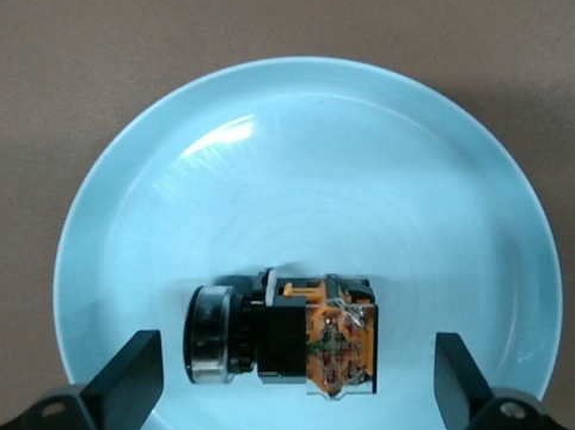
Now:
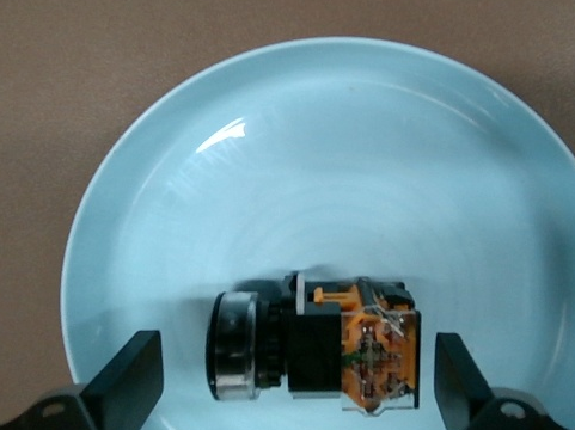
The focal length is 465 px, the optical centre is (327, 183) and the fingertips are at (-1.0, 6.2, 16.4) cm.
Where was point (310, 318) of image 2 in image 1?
[278, 310]
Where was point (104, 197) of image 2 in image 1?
[95, 198]
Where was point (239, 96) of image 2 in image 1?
[220, 107]
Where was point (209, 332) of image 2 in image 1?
[187, 321]
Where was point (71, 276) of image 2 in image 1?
[63, 270]
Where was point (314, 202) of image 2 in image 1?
[288, 205]
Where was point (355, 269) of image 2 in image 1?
[324, 267]
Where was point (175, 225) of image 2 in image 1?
[160, 223]
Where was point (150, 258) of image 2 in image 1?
[136, 254]
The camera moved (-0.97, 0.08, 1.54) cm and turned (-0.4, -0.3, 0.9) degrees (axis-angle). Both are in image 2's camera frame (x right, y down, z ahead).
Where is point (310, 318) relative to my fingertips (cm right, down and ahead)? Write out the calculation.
Match in image 1: (278, 310)
Lens distortion: small
Corrected for the turn = (278, 310) rotated by (0.4, 0.3, -0.9) degrees = (283, 307)
Shift in x = 283 - 310 = -27 px
Pixels from centre = 283 - 327 = -44 px
Depth = (focal length * move right - pixels from centre * move ahead) / shift = (465 * (-0.97) - (-44) * 1.54) / (-27) = (-451.05 - (-67.76)) / (-27) = -383.29 / (-27) = 14.2 cm
Right of the camera = (x - centre x) * depth / focal length = (310 - 327) * 14.2 / 465 = -0.5 cm
Down from the camera = (y - centre y) * depth / focal length = (318 - 183) * 14.2 / 465 = 4.1 cm
Offset = (right, down, depth) - fingertips = (-0.5, 4.1, 14.2) - (-1.0, 6.2, 16.4) = (0.5, -2.1, -2.2) cm
Between the fingers? no
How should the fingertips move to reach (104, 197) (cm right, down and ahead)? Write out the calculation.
Match in image 1: (95, 198)
Lens distortion: small
Corrected for the turn = (95, 198) rotated by (0.4, 0.3, -0.9) degrees = (98, 198)
Shift in x = 98 - 104 = -6 px, too small to triangulate
Depth: about 15.0 cm
Right of the camera = (x - centre x) * depth / focal length = (104 - 327) * 15.0 / 465 = -7.2 cm
Down from the camera = (y - centre y) * depth / focal length = (197 - 183) * 15.0 / 465 = 0.5 cm
Offset = (right, down, depth) - fingertips = (-7.2, 0.5, 15.0) - (-1.0, 6.2, 16.4) = (-6.2, -5.7, -1.4) cm
Between the fingers? no
